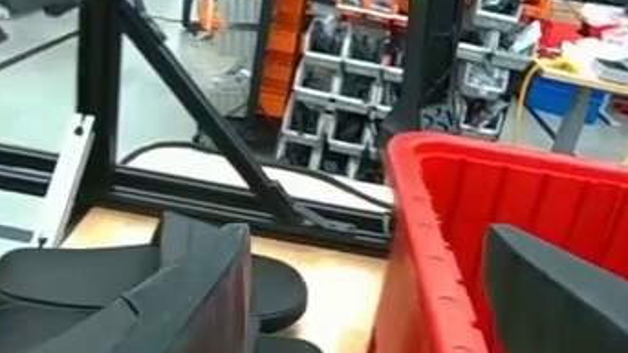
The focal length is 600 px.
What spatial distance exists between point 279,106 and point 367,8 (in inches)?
24.67

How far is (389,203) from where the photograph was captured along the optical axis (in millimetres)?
743

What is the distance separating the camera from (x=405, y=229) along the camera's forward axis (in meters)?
0.323

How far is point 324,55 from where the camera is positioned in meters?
2.163

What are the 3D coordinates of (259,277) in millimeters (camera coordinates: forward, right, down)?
(539, -50, 90)

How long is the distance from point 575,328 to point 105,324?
0.058 metres

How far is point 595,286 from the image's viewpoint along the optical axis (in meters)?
0.079

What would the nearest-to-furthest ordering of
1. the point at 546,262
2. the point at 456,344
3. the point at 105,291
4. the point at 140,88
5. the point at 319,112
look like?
the point at 546,262 → the point at 456,344 → the point at 105,291 → the point at 319,112 → the point at 140,88

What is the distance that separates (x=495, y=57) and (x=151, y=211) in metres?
1.704

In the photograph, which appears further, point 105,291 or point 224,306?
point 105,291

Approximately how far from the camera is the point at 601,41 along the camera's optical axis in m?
2.375

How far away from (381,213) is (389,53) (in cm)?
154.6

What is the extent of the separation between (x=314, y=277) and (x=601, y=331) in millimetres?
547

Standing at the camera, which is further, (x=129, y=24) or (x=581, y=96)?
(x=581, y=96)

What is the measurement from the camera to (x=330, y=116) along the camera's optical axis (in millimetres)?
2256

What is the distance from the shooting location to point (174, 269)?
84mm

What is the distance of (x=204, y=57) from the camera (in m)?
3.662

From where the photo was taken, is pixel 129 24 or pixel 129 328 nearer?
pixel 129 328

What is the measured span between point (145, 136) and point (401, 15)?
1317 millimetres

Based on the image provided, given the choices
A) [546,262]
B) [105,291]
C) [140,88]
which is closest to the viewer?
[546,262]

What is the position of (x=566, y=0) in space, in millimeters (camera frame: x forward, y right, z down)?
(2350, 1016, -708)

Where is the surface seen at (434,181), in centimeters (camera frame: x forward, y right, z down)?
(44.2, 8.9, 0.4)

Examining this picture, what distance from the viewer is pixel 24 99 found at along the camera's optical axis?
287.0 centimetres
